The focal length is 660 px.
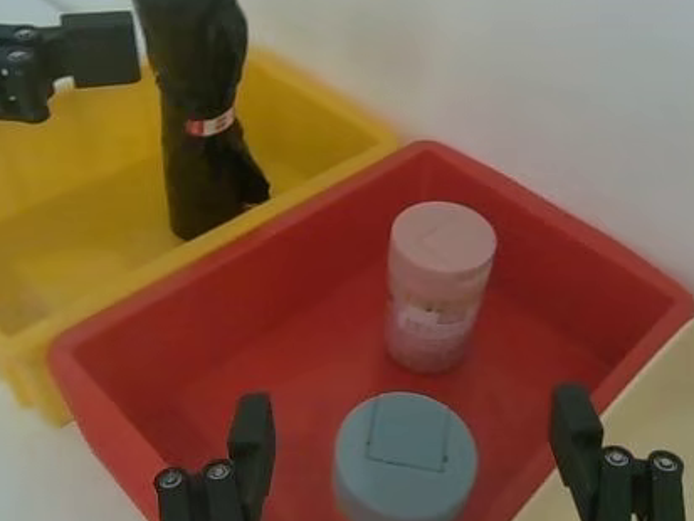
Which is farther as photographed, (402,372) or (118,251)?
(118,251)

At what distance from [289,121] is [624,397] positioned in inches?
10.96

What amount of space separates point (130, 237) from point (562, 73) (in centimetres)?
26.8

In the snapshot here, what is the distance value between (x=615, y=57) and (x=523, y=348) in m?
0.158

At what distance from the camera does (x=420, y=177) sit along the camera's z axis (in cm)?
38.7

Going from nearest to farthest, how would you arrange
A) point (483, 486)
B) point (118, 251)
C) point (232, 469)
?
point (232, 469)
point (483, 486)
point (118, 251)

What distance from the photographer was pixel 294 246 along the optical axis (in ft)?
1.109

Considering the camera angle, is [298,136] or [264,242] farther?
[298,136]

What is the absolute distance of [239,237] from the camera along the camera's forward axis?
31.9 cm

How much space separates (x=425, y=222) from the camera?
0.313m

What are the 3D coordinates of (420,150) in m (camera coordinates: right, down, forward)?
(0.043, -0.063, 0.379)

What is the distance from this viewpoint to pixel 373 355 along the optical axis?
1.166ft

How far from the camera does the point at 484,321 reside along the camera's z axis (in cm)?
37.4

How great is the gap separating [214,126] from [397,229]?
0.117 metres

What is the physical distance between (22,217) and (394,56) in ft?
0.818

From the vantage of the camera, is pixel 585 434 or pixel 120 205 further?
pixel 120 205

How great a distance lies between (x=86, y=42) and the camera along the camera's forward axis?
184mm

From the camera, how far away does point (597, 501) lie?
140 millimetres

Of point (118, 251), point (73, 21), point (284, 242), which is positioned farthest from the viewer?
point (118, 251)

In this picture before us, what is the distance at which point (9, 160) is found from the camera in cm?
40.2

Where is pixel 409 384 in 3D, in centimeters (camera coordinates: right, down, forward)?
(3.3, 6.5, 34.3)

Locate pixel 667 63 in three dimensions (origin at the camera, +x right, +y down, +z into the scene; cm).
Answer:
(14.1, -8.7, 28.2)

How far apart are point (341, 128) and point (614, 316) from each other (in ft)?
0.634
